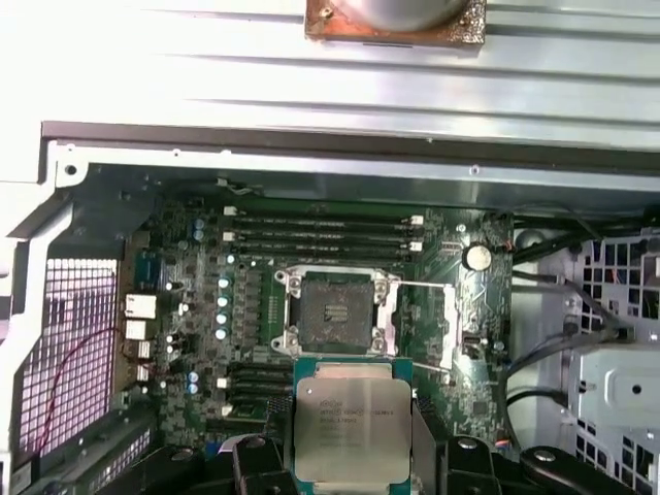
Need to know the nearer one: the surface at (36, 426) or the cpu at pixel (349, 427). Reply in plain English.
The cpu at pixel (349, 427) is closest.
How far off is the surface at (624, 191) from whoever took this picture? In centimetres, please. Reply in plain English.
Approximately 19.2 cm.
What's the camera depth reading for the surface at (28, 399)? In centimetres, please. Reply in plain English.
The camera is 21.2 cm from the surface at (28, 399).
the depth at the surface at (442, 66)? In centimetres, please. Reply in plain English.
That's 36.5 cm.
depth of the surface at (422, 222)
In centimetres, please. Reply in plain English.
Roughly 32.0 cm.
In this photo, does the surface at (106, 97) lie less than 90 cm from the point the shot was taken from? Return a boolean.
True
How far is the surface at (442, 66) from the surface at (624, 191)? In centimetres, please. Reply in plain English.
Around 22.5 cm, point to point.
